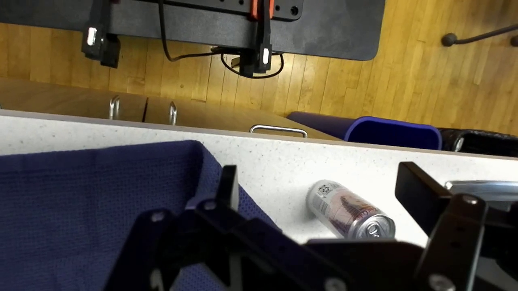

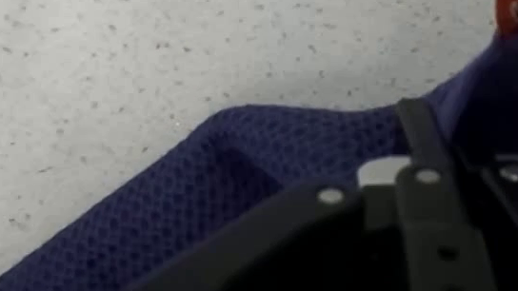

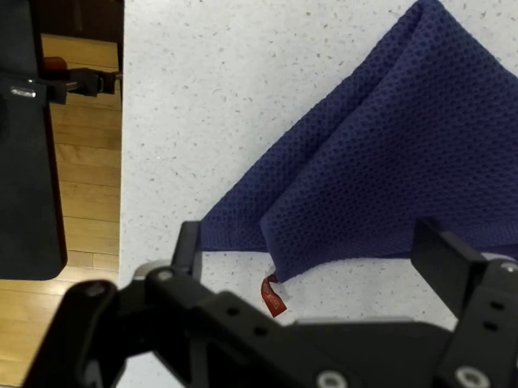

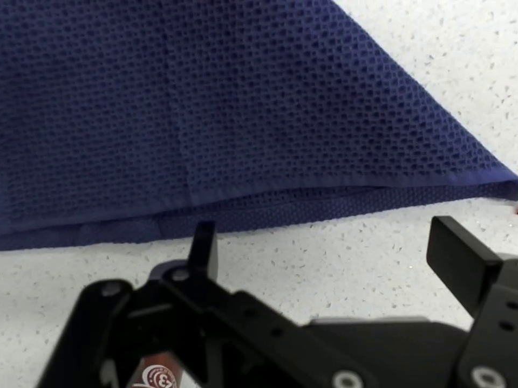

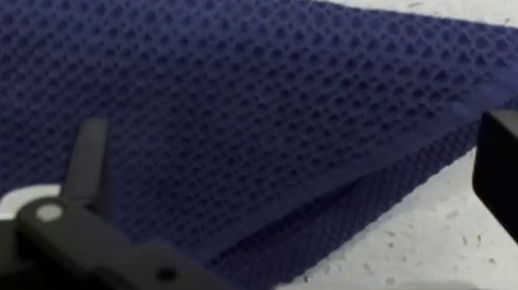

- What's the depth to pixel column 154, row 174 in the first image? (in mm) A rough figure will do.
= 322
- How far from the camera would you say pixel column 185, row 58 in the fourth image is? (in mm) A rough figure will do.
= 211
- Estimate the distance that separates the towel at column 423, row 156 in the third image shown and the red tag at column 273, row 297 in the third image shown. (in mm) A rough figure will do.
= 146
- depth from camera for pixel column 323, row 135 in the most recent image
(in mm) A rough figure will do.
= 215
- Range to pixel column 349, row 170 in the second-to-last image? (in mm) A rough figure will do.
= 227
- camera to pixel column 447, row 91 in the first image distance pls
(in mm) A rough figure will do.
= 1597
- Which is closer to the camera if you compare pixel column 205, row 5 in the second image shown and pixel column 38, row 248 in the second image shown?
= pixel column 205, row 5 in the second image shown
